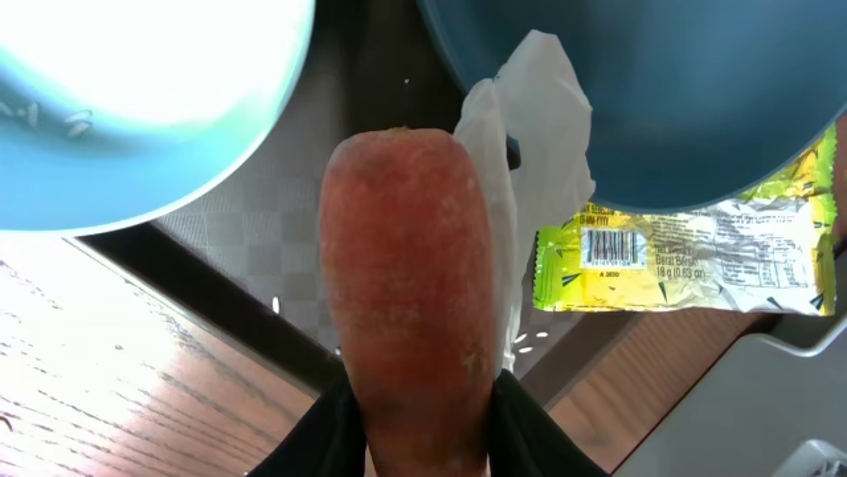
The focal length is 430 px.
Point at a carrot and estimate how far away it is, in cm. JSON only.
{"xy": [404, 219], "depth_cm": 6.4}
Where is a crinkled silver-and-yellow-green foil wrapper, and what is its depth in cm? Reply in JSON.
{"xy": [733, 256], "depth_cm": 19.3}
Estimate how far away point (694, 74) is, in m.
0.181
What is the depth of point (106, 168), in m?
0.125
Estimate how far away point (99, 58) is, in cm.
12.3
